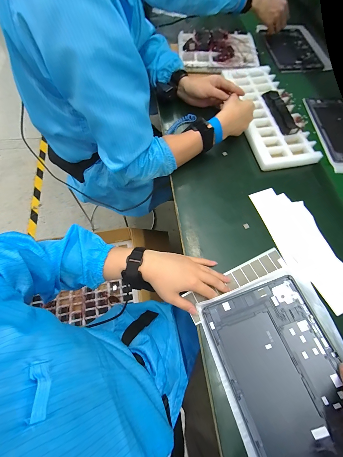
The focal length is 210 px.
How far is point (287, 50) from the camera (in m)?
0.77
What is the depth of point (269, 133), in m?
0.57
